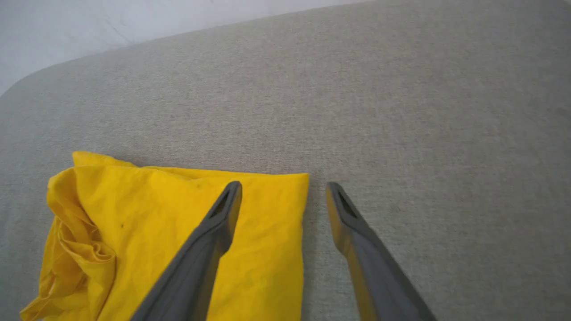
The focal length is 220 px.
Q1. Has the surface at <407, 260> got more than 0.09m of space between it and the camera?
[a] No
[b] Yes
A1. b

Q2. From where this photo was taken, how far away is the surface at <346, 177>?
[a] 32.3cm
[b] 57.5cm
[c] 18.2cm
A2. c

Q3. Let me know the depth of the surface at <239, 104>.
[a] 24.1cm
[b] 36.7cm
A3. a

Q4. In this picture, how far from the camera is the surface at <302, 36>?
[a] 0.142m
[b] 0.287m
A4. b

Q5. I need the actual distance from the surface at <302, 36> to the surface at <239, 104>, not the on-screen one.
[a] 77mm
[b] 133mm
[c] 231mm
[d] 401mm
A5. b

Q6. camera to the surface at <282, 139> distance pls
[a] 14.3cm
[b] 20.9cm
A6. b

